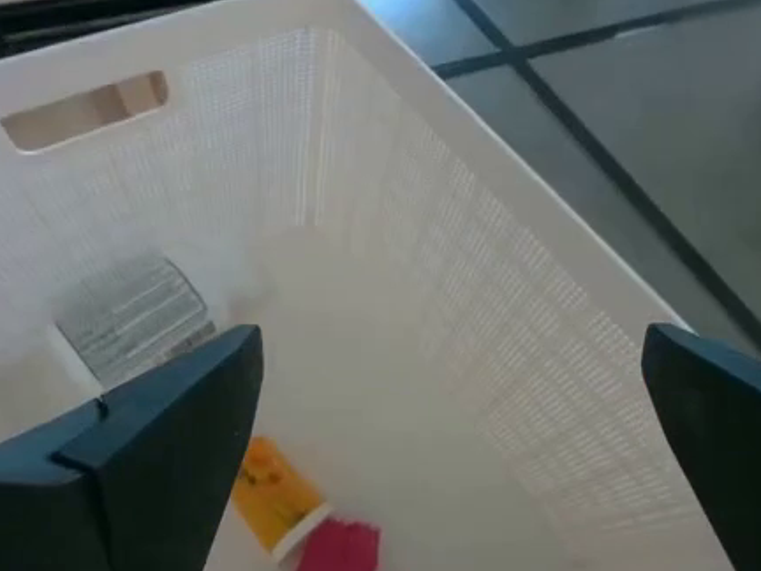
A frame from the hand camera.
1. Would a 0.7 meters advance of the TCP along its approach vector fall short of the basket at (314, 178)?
no
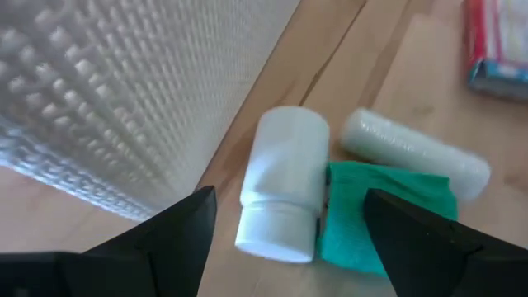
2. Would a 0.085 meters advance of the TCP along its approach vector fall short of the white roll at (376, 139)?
no
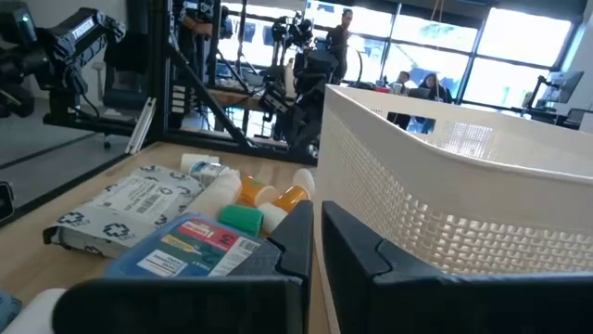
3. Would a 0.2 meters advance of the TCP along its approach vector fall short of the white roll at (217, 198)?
yes
